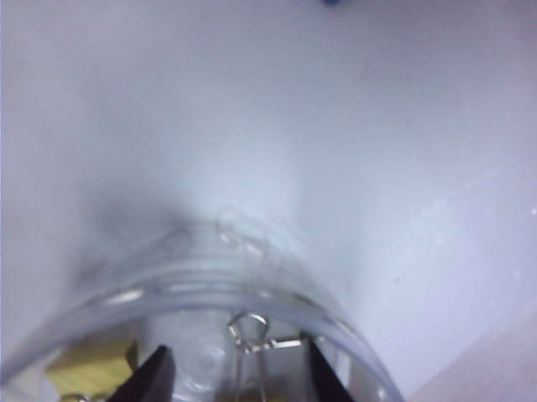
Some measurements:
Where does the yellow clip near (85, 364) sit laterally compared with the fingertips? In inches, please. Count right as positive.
-1.8
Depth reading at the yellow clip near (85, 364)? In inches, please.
4.4
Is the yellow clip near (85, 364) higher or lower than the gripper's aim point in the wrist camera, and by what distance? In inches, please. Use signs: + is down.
0.6
